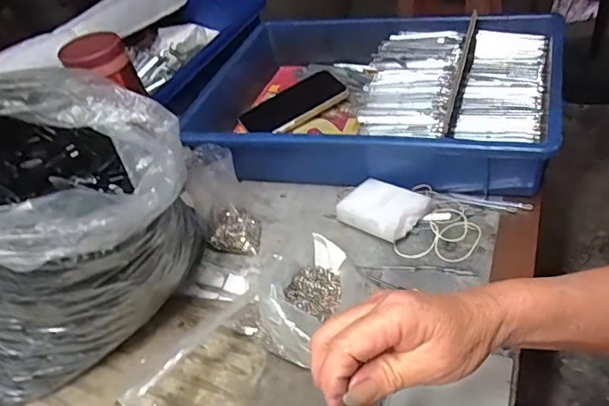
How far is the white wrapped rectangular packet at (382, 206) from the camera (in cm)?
52.6
